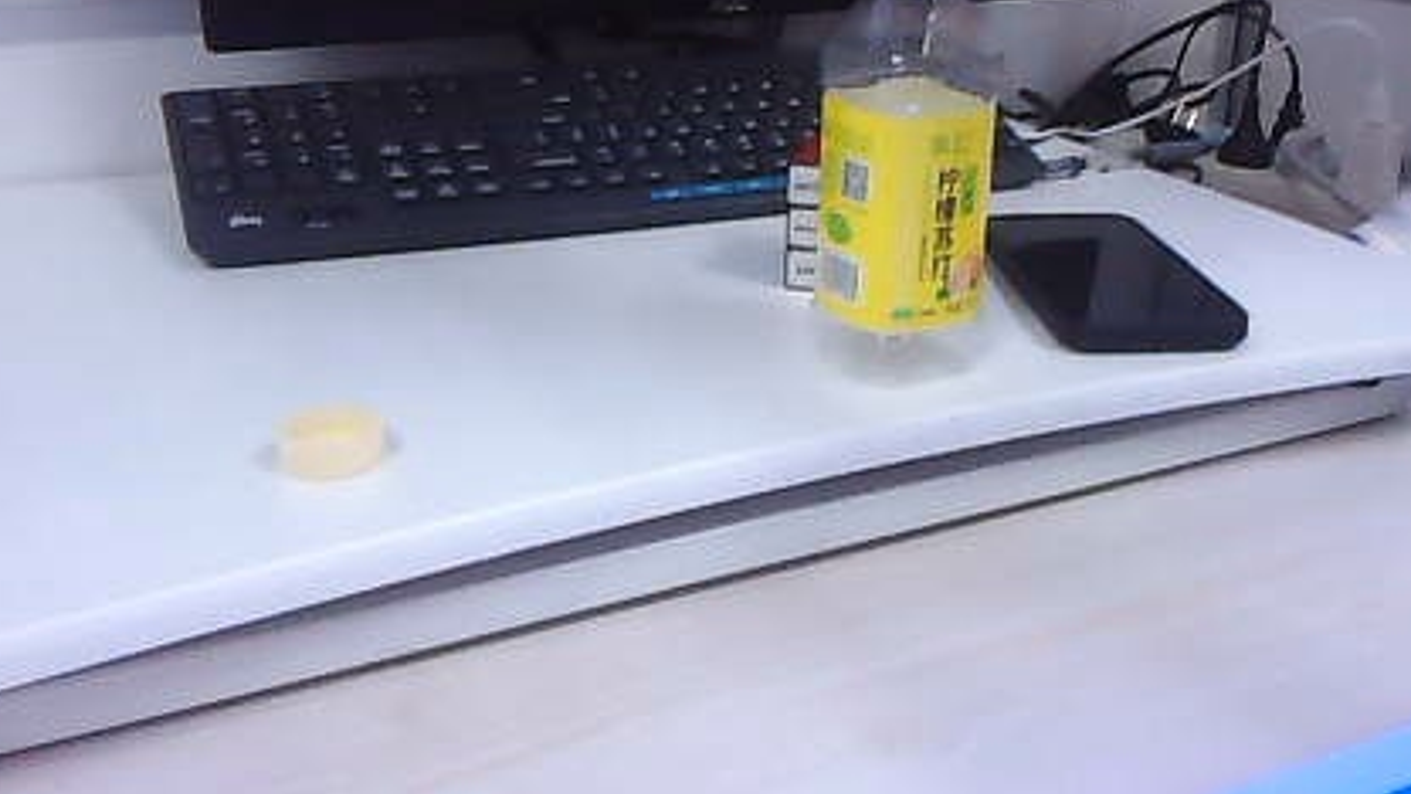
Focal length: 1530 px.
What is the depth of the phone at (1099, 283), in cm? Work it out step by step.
True span ≈ 9.0 cm
Edges: (1009, 283), (1212, 283)
Span in pixels = 1212 − 1009 = 203 px
Depth = focal length × true span ÷ span in pixels = 1530 × 9.0 ÷ 203 = 67.8 cm
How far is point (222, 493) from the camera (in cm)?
49.6
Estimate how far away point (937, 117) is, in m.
0.560
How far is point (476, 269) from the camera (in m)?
0.703
